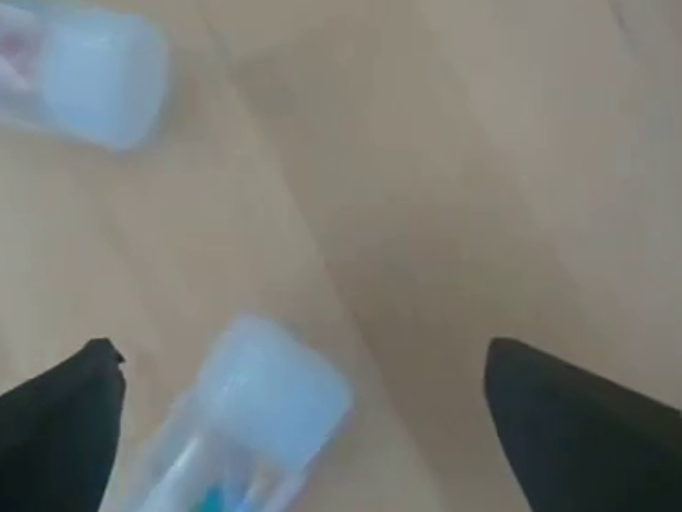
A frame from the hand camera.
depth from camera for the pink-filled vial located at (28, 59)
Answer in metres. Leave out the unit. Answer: 0.129
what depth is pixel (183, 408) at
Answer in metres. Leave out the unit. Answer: 0.125
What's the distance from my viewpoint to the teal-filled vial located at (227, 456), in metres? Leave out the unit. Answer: 0.121
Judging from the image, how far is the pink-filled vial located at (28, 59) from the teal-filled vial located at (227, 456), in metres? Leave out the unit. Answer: 0.099
